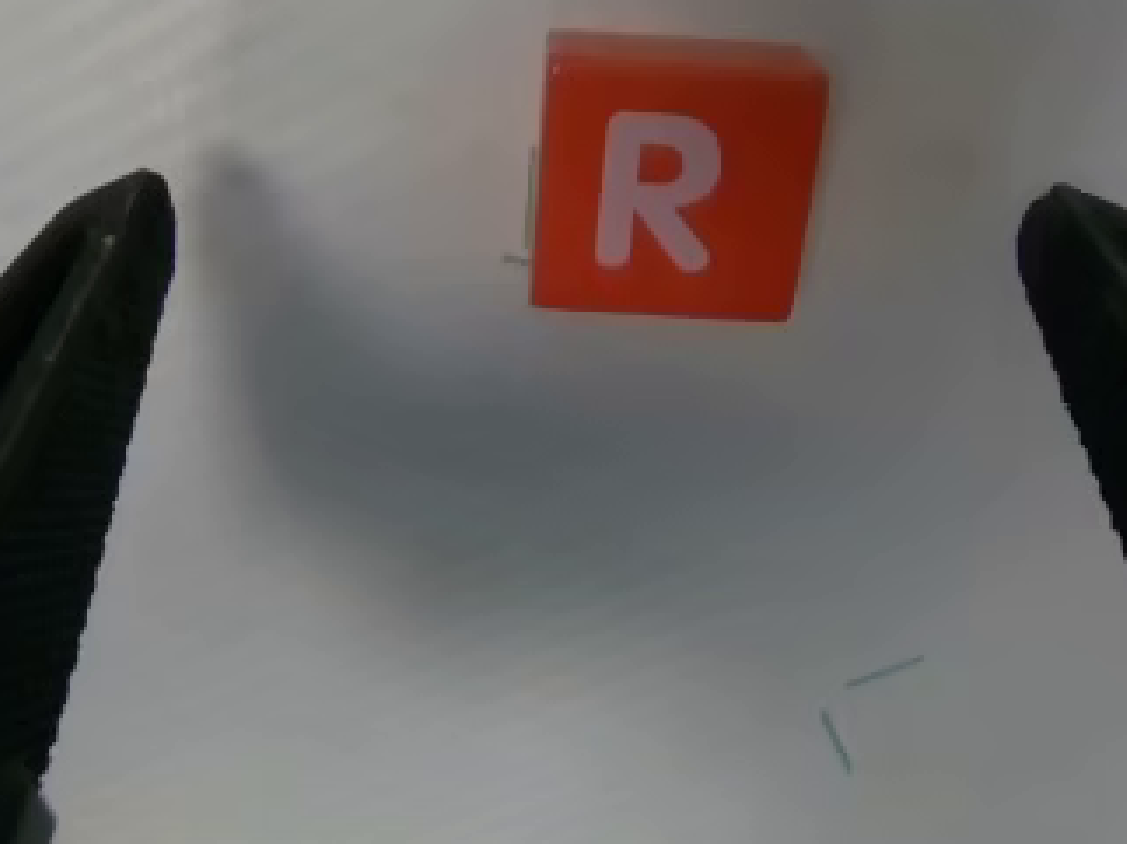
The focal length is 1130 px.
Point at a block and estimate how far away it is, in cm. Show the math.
Pixel: (680, 141)
Endpoints: (539, 167), (814, 185)
Apparent span = √((814 - 539)² + (185 - 167)²) = 276 px
Real span ≈ 2.9 cm
Distance from the camera = focal length · real span / apparent span = 1130 · 2.9 / 276 = 11.9 cm
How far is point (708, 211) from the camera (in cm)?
11.9
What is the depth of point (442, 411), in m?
0.148
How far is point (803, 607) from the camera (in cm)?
15.9
